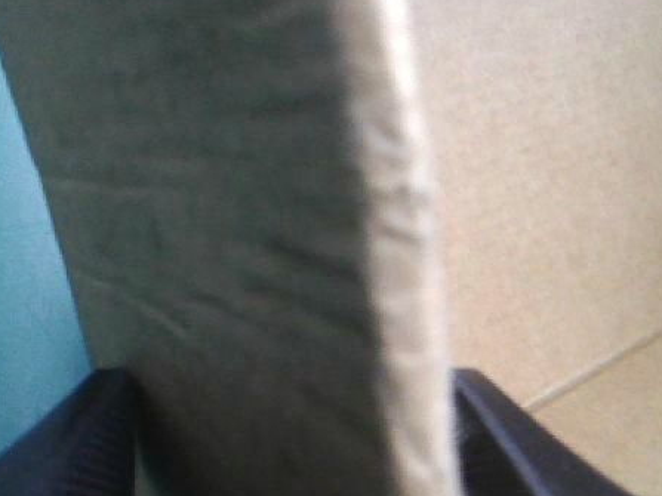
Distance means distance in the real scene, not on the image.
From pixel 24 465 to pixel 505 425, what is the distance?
0.060 meters

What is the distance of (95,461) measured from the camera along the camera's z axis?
9.6 centimetres

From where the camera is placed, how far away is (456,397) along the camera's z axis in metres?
0.109

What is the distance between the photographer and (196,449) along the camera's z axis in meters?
0.106

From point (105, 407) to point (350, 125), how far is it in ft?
0.198

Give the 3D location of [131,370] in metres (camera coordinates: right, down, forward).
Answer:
(-0.033, 0.020, 0.119)

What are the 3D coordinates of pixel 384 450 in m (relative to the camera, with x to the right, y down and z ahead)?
(0.005, 0.019, 0.070)

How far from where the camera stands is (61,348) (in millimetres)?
301

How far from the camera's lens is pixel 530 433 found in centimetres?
9.7

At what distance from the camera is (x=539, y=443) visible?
0.094 m

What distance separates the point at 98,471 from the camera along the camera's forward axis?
0.097m

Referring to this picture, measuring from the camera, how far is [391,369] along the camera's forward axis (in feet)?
0.220

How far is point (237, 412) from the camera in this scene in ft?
0.298

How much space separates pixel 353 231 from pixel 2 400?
0.269 m

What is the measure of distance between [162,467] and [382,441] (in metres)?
0.065

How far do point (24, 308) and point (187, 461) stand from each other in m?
0.218

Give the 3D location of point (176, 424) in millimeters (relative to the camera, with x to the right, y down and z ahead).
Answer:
(-23, 26, 109)

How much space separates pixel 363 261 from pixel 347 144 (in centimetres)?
1.0
